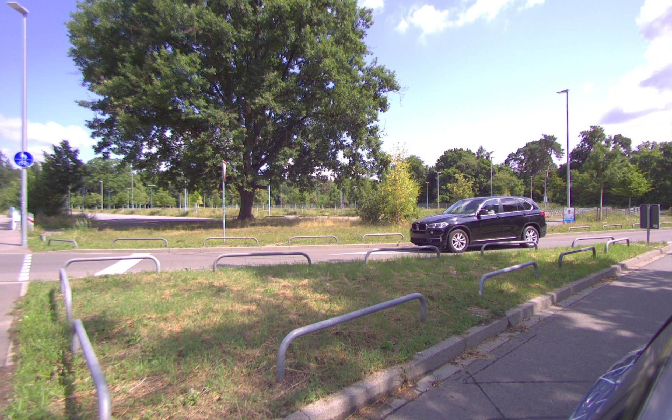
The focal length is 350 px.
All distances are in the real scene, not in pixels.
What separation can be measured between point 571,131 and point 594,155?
25.8 ft

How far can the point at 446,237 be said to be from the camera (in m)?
10.5

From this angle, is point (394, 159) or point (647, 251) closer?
point (647, 251)

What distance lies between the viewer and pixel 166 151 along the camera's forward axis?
2707 cm

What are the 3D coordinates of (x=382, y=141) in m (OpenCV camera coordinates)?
(3.49, -4.25, 23.74)

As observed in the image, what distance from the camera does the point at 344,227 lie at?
1989 cm

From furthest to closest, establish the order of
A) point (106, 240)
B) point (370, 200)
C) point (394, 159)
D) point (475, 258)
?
point (370, 200) > point (394, 159) > point (106, 240) > point (475, 258)

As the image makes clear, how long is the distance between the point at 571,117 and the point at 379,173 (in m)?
12.6

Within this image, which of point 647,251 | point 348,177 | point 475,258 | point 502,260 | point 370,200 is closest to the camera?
point 502,260

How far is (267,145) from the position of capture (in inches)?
996

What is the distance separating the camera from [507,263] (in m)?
7.12

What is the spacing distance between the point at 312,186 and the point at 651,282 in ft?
54.4

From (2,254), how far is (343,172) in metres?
20.0

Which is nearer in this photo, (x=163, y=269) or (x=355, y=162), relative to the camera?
(x=163, y=269)

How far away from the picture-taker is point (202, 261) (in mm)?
9114

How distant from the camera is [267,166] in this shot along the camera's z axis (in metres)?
29.6

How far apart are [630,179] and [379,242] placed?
30.9 metres

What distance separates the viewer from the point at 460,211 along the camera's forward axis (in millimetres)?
11282

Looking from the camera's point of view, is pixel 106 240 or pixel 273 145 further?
pixel 273 145

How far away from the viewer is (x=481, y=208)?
11.0 metres

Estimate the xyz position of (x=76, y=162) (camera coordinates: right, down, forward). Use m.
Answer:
(-20.70, -3.38, 28.25)

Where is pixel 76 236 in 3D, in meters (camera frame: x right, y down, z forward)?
(-10.94, 1.27, 14.89)

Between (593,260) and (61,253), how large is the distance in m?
14.6
